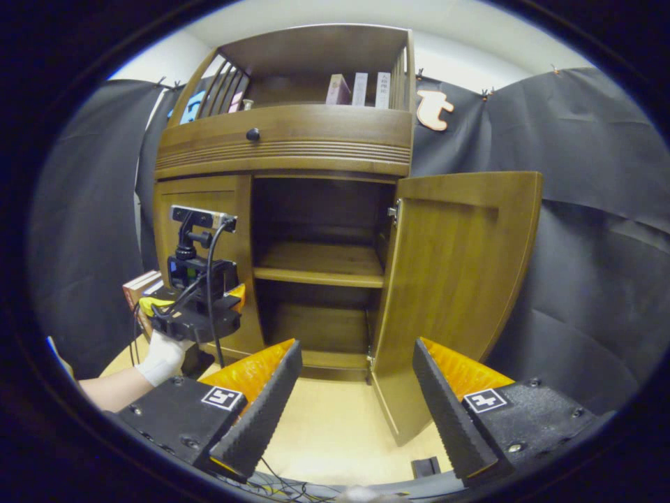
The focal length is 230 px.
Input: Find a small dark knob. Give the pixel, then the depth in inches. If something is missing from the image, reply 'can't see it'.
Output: (252, 135), 13 inches
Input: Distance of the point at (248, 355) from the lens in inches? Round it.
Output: It's 21 inches away.
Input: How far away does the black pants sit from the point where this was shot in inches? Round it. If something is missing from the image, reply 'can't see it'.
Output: can't see it
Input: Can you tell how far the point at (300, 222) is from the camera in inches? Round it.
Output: Estimated at 30 inches.
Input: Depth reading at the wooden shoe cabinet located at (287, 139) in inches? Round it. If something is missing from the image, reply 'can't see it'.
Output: It's about 14 inches away.
